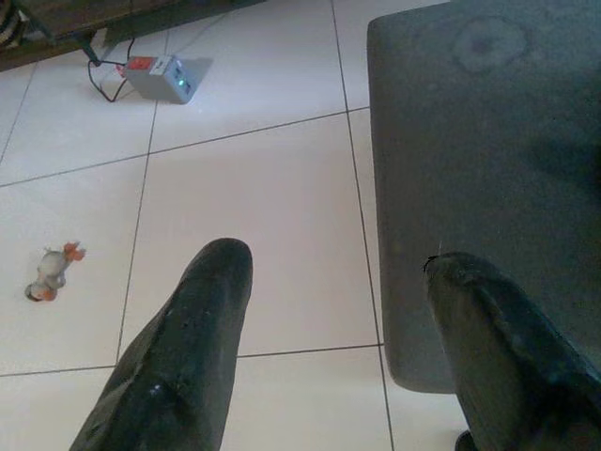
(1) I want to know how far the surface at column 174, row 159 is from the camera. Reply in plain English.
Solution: It's roughly 42.1 inches from the lens.
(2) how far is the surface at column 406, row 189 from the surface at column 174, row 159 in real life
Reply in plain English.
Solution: Close to 31.8 inches.
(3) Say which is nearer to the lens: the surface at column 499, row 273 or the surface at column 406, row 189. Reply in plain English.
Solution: That would be the surface at column 499, row 273.
